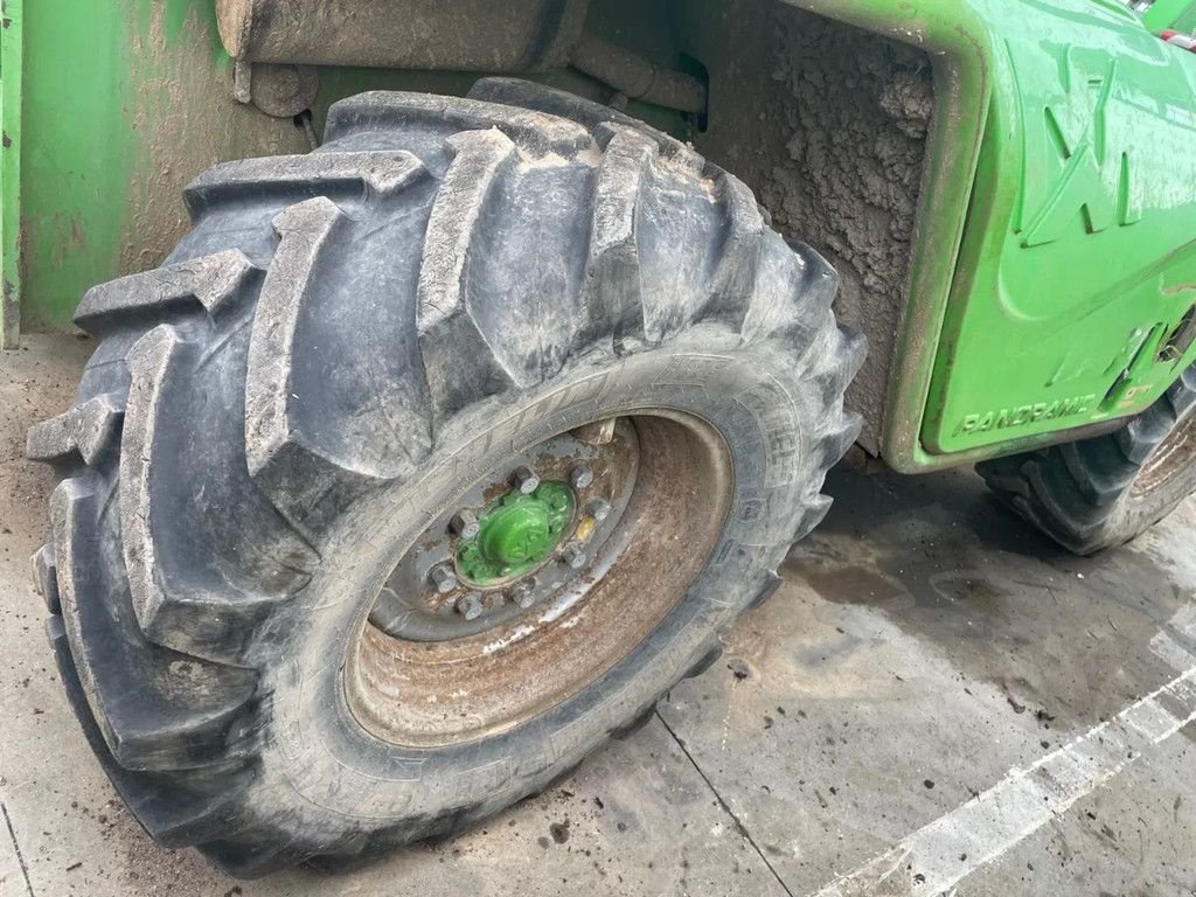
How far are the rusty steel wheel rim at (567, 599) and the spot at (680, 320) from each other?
The distance is about 61 cm.

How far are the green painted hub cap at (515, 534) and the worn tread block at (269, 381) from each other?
The distance is about 54 cm.

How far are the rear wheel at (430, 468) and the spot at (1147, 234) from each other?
The distance is about 115 cm.

